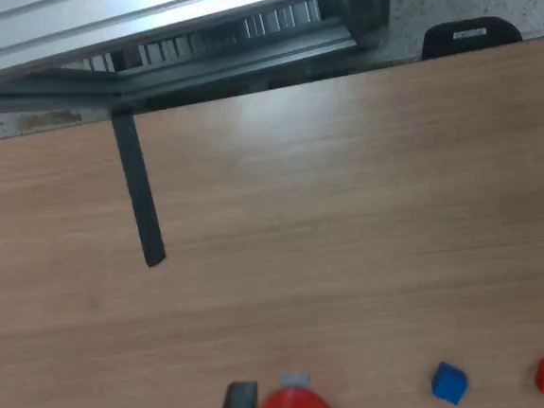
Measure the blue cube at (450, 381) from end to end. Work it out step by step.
Physical size: about 3.4 cm
Opposite edges: (441, 399), (457, 368)
Size in the image = sqrt((457 - 441)^2 + (399 - 368)^2) = 35 px
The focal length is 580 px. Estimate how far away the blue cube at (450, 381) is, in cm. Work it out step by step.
Distance from the camera = focal length * physical size / size in the image = 580 * 3.4 / 35 = 56.3 cm
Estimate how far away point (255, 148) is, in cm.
57.1
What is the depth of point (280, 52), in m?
1.171
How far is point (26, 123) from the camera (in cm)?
145.3
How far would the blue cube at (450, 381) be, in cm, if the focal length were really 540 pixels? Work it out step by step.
Distance from the camera = focal length * physical size / size in the image = 540 * 3.4 / 35 = 52.5 cm
